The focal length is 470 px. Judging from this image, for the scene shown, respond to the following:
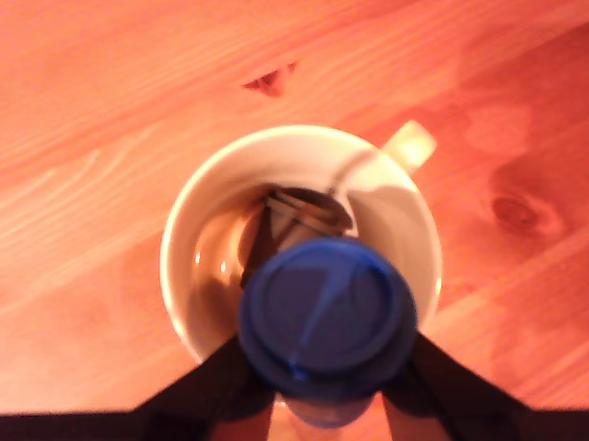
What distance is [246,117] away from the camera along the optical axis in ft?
0.742

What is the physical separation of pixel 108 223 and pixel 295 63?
0.116 meters

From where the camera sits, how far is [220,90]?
22.7 centimetres

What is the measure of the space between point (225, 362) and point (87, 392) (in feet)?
0.447

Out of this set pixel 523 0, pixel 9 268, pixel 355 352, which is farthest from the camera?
pixel 523 0

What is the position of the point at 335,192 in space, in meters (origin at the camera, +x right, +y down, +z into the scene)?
(0.016, -0.011, 0.178)

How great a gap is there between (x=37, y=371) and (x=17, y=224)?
0.207 feet

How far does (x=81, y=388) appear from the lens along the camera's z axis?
202 mm

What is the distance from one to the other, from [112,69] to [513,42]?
0.663 ft

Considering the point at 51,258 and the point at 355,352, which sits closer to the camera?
the point at 355,352

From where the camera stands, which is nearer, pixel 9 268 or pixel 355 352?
pixel 355 352

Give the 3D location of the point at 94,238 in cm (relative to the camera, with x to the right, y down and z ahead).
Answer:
(-8.8, 0.8, 21.1)

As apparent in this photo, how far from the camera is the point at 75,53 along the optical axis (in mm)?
223

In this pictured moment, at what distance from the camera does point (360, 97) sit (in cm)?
23.3

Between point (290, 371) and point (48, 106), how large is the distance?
0.618 ft

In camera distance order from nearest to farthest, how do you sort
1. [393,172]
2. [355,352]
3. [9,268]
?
[355,352]
[393,172]
[9,268]

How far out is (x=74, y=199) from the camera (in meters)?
0.213

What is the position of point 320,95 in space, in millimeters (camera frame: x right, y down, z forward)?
(13, -61, 231)

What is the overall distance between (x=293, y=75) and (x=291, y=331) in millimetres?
168

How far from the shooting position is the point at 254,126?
0.226 metres

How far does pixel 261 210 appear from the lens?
210 millimetres

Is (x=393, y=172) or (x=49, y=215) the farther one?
(x=49, y=215)

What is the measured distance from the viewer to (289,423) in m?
0.207
